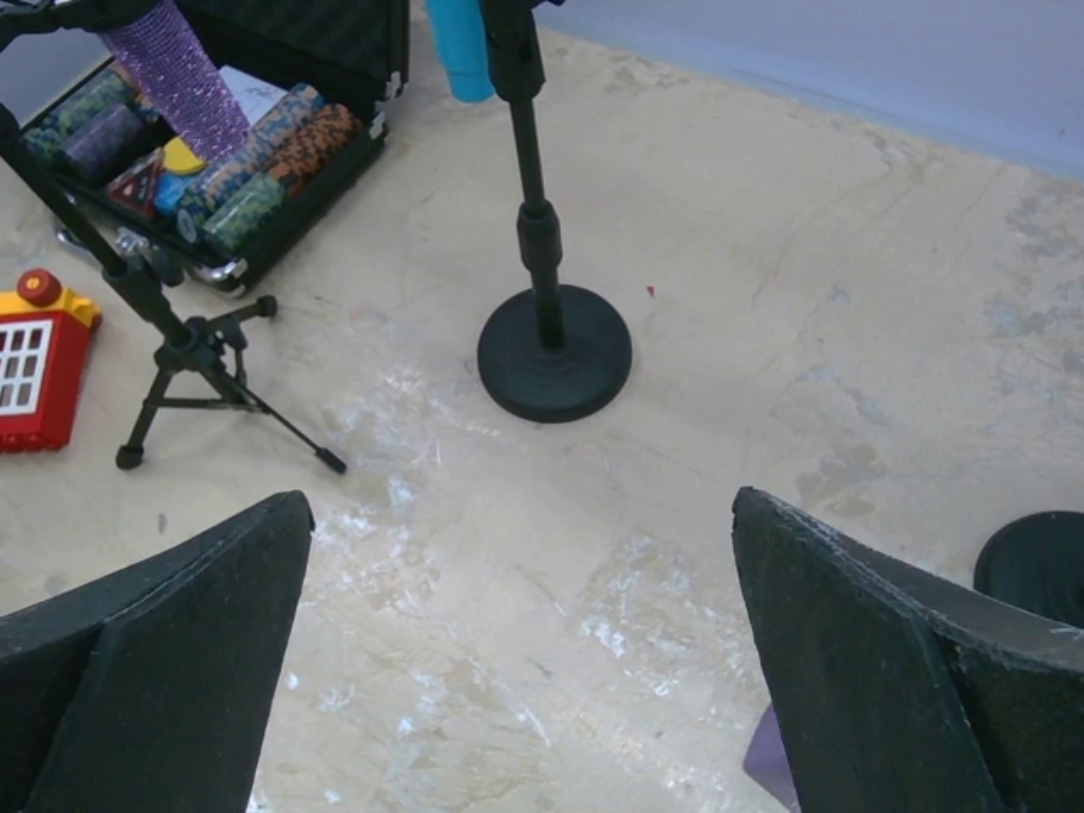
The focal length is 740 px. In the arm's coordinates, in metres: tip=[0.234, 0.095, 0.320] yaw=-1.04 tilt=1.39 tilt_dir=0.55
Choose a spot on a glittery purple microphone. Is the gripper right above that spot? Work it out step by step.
Glittery purple microphone: pixel (158, 49)
Where the gripper would land: (588, 762)
Offset right in the image: about -0.174 m
Offset up in the image: about 0.271 m
Image right, in the arm's axes = (cos(yaw), sin(yaw)) = (cos(-1.04), sin(-1.04)) = (0.506, -0.862)
Image up, in the arm's axes = (-sin(yaw), cos(yaw)) = (0.862, 0.506)
Move = offset right * image right + offset up * image up = -0.174 * (0.506, -0.862) + 0.271 * (0.862, 0.506) = (0.146, 0.287) m
Goal = tip + move = (0.234, 0.095) + (0.146, 0.287) = (0.380, 0.382) m
Distance to move = sqrt(0.146^2 + 0.287^2) = 0.322 m
Lined up (within 0.02 m)? 0.322 >= 0.02, so no
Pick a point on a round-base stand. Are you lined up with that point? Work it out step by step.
Round-base stand: pixel (553, 385)
Where the gripper would land: (588, 762)
Offset right in the image: about -0.011 m
Offset up in the image: about 0.232 m
Image right, in the arm's axes = (cos(yaw), sin(yaw)) = (cos(-1.04), sin(-1.04)) = (0.506, -0.862)
Image up, in the arm's axes = (-sin(yaw), cos(yaw)) = (0.862, 0.506)
Move = offset right * image right + offset up * image up = -0.011 * (0.506, -0.862) + 0.232 * (0.862, 0.506) = (0.194, 0.127) m
Goal = tip + move = (0.234, 0.095) + (0.194, 0.127) = (0.428, 0.222) m
Distance to move = sqrt(0.194^2 + 0.127^2) = 0.232 m
Lined up (within 0.02 m)? 0.232 >= 0.02, so no
